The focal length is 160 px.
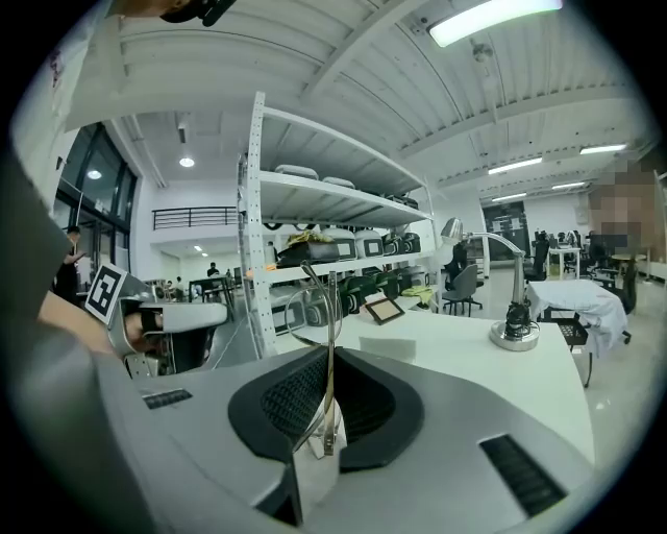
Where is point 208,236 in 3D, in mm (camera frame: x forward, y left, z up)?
(4804, 4569, 1103)

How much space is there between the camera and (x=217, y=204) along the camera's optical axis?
4761mm

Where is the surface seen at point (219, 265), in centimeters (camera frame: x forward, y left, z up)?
(516.6, 432.7, 3.7)

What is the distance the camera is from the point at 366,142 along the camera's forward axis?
6.700 ft

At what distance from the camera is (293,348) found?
1.584 feet

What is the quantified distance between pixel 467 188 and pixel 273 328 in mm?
5477

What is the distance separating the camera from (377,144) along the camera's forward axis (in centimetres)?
214.6

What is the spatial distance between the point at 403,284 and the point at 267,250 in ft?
4.105

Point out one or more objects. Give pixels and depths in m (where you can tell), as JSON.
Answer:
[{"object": "glasses", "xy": [329, 312]}, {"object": "lamp", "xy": [514, 332]}, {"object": "case", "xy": [388, 347], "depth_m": 0.373}]

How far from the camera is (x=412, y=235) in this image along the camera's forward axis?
1.620 m

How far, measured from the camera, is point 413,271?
158.5cm

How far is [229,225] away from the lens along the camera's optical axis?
5227 millimetres

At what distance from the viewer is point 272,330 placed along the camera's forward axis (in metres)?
0.563

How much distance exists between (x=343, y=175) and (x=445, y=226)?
1278mm

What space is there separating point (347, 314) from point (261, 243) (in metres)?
0.745

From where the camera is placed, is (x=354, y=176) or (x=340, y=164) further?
(x=354, y=176)

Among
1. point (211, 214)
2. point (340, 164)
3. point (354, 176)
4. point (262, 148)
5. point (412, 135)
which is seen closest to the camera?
point (262, 148)

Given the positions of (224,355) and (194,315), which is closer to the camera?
(194,315)
